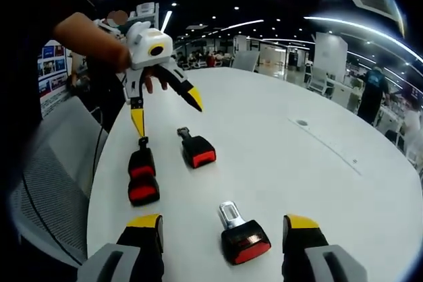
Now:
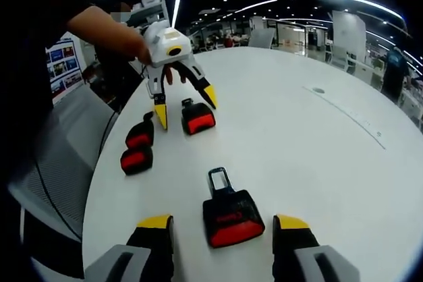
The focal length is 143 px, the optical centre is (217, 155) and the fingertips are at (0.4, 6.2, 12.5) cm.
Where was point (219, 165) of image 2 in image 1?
[227, 199]
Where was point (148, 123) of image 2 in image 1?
[146, 151]
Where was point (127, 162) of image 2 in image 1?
[135, 194]
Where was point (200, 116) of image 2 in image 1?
[203, 152]
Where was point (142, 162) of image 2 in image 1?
[151, 195]
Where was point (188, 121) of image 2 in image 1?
[192, 156]
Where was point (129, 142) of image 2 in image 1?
[132, 171]
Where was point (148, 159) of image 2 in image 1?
[156, 192]
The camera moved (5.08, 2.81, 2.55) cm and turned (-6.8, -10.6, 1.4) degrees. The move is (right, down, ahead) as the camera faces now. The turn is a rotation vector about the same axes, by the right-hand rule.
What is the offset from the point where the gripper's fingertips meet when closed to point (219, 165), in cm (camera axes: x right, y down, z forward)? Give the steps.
Match in image 1: (227, 199)
Lens distortion: small
Without the rotation = (227, 199) rotated by (6.8, 10.6, -1.4) degrees = (254, 181)
Parallax in x = 254 - 219 = 35 px
Pixels from centre = 254 - 217 = 37 px
Depth = (focal length * move right - pixels from centre * move ahead) / parallax = (143 * 5.08 - 37 * 2.55) / 35 = (726.44 - 94.35) / 35 = 632.09 / 35 = 18.1 cm
Right of the camera = (x - centre x) * depth / focal length = (219 - 217) * 18.1 / 143 = 0.3 cm
Down from the camera = (y - centre y) * depth / focal length = (165 - 155) * 18.1 / 143 = 1.3 cm
From the fingertips = (right, down, depth) - fingertips = (0.3, 1.3, 18.1) - (0.4, 6.2, 12.5) = (-0.1, -4.9, 5.6) cm
Would closing now pinch that exact spot? no
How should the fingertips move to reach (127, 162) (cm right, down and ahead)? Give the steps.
Match in image 1: (135, 194)
Lens distortion: too large to triangulate
Depth: about 18.5 cm
Right of the camera: about -13.6 cm
Down from the camera: about 1.0 cm
From the fingertips = (right, down, depth) - fingertips = (-13.6, 1.0, 18.5) - (0.4, 6.2, 12.5) = (-14.0, -5.2, 6.0) cm
Would closing now pinch that exact spot? no
